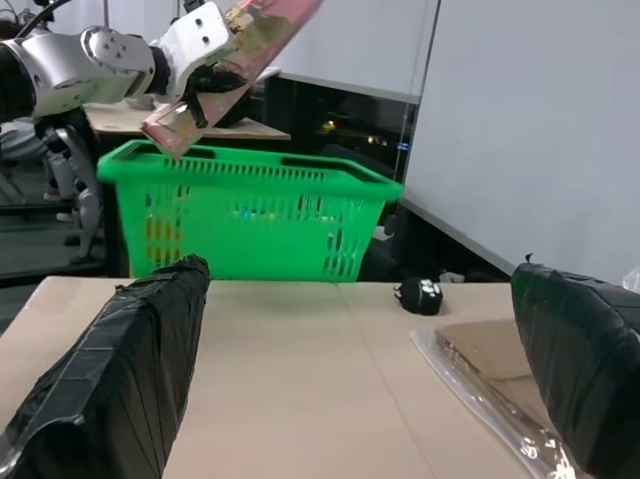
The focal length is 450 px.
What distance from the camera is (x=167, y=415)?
0.246 ft

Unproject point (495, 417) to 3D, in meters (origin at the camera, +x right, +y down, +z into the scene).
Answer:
(0.160, 0.163, 0.411)

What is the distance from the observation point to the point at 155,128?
46.2cm

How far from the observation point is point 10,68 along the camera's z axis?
1.053 ft

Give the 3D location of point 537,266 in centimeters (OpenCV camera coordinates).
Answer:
(4.8, 0.6, 10.0)

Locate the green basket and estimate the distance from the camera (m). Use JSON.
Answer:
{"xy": [251, 212], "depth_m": 0.591}

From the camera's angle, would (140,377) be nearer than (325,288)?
Yes

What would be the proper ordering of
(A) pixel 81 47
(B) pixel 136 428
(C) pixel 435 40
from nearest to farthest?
(B) pixel 136 428 < (A) pixel 81 47 < (C) pixel 435 40

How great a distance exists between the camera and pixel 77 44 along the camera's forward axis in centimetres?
34.9

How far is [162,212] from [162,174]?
2.18 inches

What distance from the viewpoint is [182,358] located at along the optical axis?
84 mm

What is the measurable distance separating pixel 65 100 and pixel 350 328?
376 millimetres

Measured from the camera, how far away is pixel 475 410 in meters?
0.423

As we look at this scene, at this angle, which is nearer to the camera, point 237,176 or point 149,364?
point 149,364

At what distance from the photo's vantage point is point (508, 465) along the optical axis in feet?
1.205

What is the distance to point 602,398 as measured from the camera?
6.9 centimetres

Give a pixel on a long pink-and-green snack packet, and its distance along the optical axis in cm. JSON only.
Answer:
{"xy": [260, 22], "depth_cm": 45.0}

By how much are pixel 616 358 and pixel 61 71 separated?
387 millimetres

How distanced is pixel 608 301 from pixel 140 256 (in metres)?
0.589
